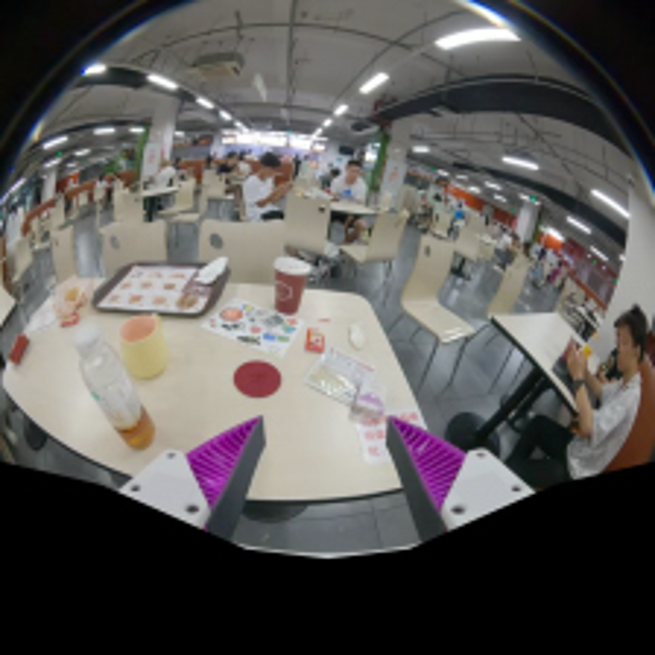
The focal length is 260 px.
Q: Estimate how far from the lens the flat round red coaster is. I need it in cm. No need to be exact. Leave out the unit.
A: 46
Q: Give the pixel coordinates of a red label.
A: <314, 340>
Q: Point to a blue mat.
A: no blue mat in this image
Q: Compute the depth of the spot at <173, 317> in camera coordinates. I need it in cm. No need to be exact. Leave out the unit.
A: 55
